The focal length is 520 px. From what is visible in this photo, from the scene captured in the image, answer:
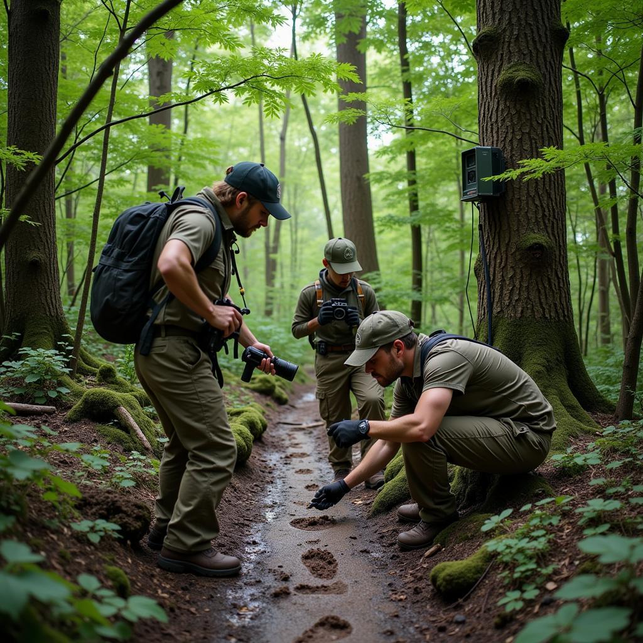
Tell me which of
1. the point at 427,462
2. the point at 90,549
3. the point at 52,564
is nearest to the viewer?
the point at 52,564

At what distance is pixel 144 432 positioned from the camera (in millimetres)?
4699

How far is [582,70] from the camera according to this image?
262 inches

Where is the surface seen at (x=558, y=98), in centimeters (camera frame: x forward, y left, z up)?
(451, -205, 192)

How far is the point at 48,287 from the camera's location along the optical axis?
5391mm

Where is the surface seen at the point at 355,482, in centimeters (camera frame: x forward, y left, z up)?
(365, -24, -113)

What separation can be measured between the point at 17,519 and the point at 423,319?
1453cm

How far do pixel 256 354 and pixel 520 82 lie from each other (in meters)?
3.13

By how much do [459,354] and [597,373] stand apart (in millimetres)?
4666

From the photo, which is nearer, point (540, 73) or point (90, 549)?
point (90, 549)

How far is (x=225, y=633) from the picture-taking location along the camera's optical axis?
2570 millimetres

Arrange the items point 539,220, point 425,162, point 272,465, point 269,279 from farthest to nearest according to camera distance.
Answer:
point 269,279, point 425,162, point 272,465, point 539,220

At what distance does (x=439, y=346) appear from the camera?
335cm

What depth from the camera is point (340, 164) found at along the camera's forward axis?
10445 millimetres

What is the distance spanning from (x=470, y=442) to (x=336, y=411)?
235cm

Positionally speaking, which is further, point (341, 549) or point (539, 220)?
point (539, 220)

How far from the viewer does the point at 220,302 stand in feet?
10.6

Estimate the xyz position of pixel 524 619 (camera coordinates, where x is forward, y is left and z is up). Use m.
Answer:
(2.27, -0.88, -1.29)

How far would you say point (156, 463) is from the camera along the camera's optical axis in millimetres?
4328

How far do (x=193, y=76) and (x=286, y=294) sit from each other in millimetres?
15943

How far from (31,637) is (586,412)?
4.10 m

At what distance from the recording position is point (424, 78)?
909 centimetres

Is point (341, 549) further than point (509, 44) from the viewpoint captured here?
No
